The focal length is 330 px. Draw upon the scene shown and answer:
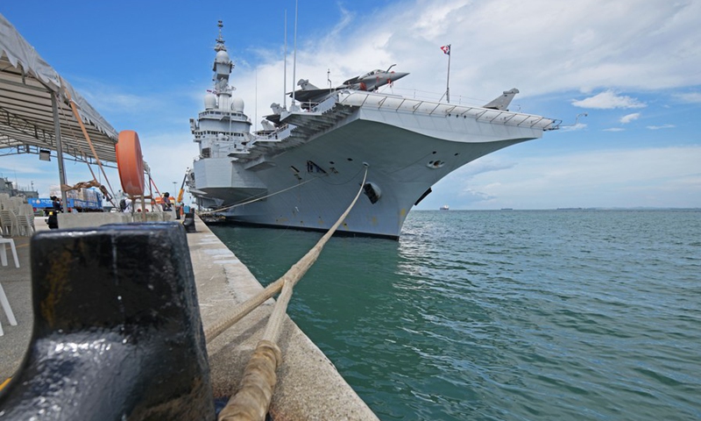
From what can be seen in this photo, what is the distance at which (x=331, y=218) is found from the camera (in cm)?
1689

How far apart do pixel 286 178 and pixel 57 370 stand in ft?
56.9

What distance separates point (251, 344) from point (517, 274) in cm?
939

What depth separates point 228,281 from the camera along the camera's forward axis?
414cm

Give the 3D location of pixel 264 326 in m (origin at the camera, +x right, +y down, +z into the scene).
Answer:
(-0.68, 0.92, 2.61)

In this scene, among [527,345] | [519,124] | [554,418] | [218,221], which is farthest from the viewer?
[218,221]

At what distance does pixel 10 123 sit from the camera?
7.39m

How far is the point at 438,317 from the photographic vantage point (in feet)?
19.4

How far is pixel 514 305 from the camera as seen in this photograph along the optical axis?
22.2ft

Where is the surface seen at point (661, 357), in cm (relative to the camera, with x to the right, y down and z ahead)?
(427, 202, 455)

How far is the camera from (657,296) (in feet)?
25.2

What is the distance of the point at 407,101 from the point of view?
1059 centimetres

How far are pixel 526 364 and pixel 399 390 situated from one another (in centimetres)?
190

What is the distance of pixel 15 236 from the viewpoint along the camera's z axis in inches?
319

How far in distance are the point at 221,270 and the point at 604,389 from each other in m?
5.01

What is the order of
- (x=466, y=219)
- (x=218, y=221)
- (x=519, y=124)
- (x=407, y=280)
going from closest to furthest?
(x=407, y=280), (x=519, y=124), (x=218, y=221), (x=466, y=219)

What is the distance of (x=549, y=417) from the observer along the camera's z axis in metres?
3.27

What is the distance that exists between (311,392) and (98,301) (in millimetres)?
1186

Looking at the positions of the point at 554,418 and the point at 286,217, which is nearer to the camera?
the point at 554,418

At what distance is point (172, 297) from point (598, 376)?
5022 millimetres

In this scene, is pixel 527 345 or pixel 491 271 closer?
pixel 527 345

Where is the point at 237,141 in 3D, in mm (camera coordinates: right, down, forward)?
(-8870, -5377, 25859)

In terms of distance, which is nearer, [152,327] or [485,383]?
[152,327]
